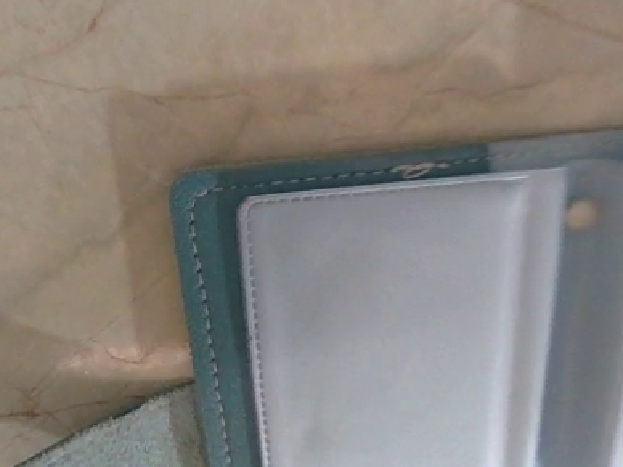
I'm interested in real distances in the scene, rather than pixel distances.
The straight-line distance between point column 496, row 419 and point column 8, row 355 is 9.5 centimetres.
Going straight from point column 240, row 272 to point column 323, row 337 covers 2.0 centimetres.
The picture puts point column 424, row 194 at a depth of 11.2 centimetres.
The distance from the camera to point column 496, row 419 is 12.7 centimetres.
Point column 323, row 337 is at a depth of 11.6 centimetres.
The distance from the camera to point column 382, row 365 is 11.9 centimetres.
